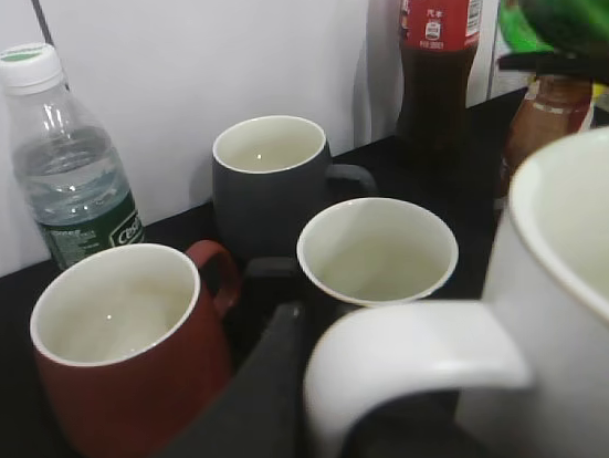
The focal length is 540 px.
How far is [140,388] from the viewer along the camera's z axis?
23.7 centimetres

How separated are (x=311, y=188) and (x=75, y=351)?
16.2 cm

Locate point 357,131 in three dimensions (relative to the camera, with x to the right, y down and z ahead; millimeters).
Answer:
(48, -88, 484)

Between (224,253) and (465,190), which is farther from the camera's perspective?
(465,190)

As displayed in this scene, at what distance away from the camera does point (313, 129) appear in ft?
1.24

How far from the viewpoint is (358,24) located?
0.42m

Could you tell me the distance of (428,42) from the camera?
39.4 cm

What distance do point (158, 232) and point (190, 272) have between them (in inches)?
6.32

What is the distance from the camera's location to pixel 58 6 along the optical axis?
313 mm

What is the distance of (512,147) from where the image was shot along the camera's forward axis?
1.168 feet

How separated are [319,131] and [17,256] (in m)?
0.23

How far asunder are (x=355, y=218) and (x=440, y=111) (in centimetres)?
17.5

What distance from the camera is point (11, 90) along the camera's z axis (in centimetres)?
26.3

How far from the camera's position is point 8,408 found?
304 mm

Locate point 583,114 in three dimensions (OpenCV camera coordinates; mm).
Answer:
(165, -68, 322)

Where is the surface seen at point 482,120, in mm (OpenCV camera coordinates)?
(170, -104, 516)

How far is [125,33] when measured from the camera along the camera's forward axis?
341 mm

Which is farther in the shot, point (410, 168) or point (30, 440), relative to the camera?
point (410, 168)

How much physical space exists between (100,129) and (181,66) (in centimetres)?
8.9

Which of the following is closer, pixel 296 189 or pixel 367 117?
pixel 296 189
